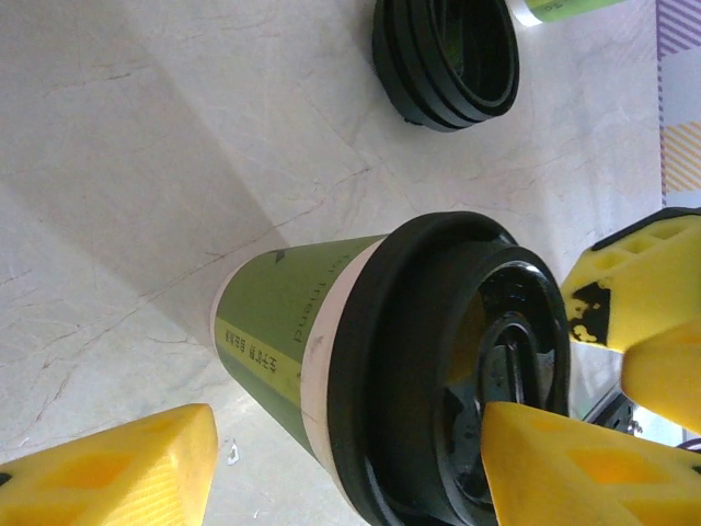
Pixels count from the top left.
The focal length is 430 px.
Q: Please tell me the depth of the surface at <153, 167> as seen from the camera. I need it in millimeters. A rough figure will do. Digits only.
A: 172
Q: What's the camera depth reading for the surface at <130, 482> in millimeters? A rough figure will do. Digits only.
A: 61
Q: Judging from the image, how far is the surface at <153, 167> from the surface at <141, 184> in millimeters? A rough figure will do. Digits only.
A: 9
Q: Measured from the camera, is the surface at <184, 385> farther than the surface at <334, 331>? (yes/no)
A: Yes.
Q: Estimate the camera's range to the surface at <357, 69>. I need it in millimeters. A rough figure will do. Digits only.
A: 232
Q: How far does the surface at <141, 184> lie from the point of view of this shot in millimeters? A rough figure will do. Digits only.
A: 169
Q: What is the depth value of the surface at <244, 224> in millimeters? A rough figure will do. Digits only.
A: 197
